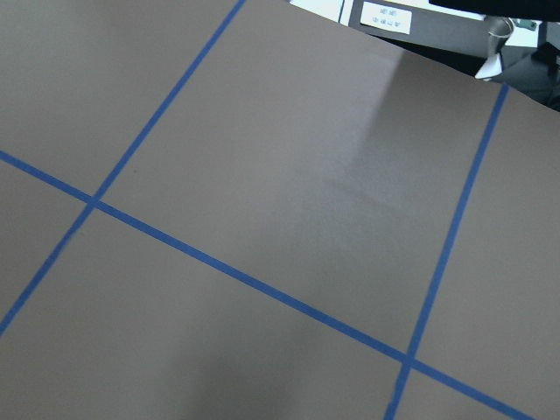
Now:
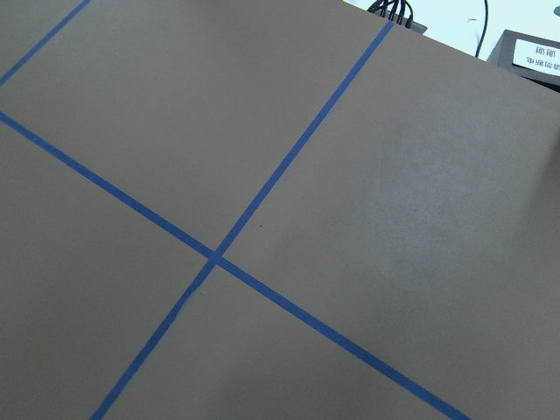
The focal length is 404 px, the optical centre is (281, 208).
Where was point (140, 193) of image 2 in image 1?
[19, 152]
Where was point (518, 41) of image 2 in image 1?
[365, 3]
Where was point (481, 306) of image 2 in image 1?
[325, 220]
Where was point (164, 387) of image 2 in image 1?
[49, 315]
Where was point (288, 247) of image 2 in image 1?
[160, 187]
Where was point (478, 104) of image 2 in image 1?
[325, 56]
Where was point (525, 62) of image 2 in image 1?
[371, 21]
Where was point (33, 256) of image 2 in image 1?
out of view
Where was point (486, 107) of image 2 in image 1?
[332, 58]
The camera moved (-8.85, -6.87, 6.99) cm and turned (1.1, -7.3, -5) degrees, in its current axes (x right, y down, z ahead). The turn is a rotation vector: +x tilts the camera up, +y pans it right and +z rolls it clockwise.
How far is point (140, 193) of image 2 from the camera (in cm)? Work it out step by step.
Same point in image 1: (19, 152)
Lens distortion: small
Corrected for the turn = (19, 152) rotated by (-1.1, 7.3, 5) degrees = (92, 145)
Disparity in x = 92 - 140 = -48 px
Pixels from centre = 92 - 281 = -189 px
Depth = (focal length * move right - pixels from centre * move ahead) / disparity = (404 * (-8.85) - (-189) * 6.99) / (-48) = (-3575.4 - (-1321.11)) / (-48) = -2254.29 / (-48) = 47.0 cm
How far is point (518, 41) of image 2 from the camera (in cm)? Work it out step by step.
Same point in image 1: (365, 3)
Lens distortion: small
Corrected for the turn = (365, 3) rotated by (-1.1, 7.3, 5) degrees = (437, 16)
Disparity in x = 437 - 518 = -81 px
Pixels from centre = 437 - 281 = 156 px
Depth = (focal length * move right - pixels from centre * move ahead) / disparity = (404 * (-8.85) - 156 * 6.99) / (-81) = (-3575.4 - 1090.44) / (-81) = -4665.84 / (-81) = 57.6 cm
